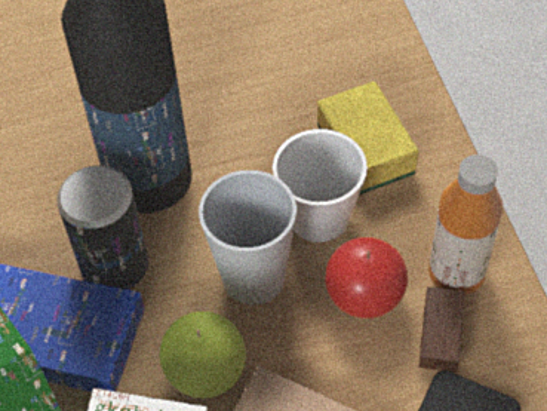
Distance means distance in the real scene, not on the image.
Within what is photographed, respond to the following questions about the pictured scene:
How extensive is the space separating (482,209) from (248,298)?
22.7cm

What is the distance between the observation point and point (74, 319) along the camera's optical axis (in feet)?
3.186

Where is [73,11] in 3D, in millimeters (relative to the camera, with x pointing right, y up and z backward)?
(-161, 156, -878)

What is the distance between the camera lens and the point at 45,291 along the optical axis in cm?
98.8

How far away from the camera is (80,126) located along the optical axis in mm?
1136

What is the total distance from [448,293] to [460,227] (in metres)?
0.088

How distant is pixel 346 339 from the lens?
0.990 metres

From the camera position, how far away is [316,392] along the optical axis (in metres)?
0.938

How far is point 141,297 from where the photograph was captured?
0.993 metres

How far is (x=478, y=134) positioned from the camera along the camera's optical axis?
80.92 inches

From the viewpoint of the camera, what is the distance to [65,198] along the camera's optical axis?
0.937 metres

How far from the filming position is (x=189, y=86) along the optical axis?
1161mm

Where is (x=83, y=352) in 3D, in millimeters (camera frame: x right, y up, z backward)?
(-166, -129, -953)

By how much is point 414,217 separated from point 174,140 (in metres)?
0.241

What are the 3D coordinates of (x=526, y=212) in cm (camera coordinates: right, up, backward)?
(43.8, -1.4, -195.6)
